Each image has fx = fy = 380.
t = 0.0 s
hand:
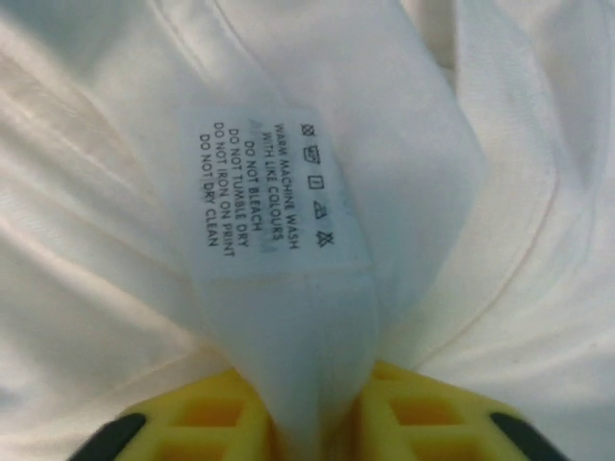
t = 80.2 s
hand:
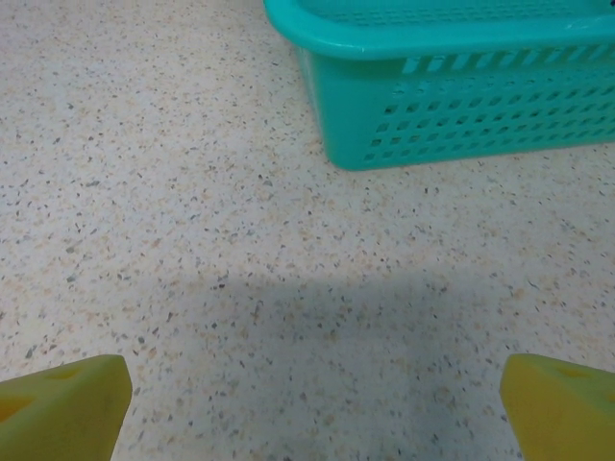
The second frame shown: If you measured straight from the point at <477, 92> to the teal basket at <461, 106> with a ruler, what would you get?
roughly 1.0cm
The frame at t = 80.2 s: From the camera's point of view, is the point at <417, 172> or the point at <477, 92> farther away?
the point at <417, 172>
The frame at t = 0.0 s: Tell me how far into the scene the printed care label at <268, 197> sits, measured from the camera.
roughly 6.5cm
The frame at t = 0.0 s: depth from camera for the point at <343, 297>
roughly 6.6cm
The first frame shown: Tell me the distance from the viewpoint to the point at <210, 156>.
roughly 6.4cm
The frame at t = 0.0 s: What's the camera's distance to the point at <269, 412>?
roughly 6.5cm
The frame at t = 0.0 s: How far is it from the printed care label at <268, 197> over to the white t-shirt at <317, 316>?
roughly 2.2cm
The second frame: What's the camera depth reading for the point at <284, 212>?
roughly 21.2cm
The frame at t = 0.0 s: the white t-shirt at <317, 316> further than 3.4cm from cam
yes
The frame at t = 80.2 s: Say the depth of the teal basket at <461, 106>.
roughly 17.7cm
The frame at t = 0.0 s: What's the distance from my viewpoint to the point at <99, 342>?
roughly 7.2cm
